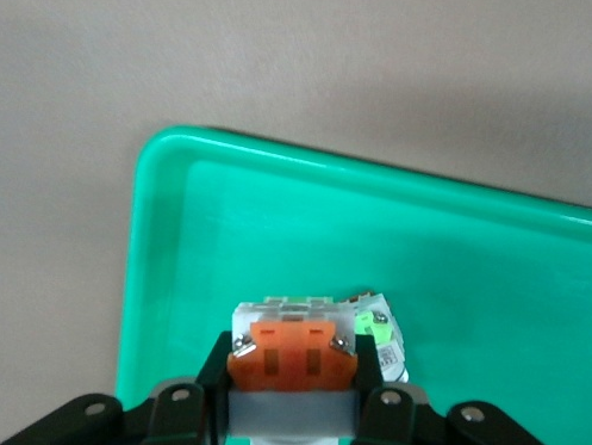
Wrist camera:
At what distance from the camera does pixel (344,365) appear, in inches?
Maybe 5.1 in.
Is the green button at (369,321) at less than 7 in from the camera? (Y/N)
N
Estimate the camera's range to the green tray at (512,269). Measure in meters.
Depth: 0.260 m.
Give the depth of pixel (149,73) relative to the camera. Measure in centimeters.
Approximately 26.7 cm.
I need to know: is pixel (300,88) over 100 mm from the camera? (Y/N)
Y
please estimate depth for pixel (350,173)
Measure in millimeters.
237 mm.
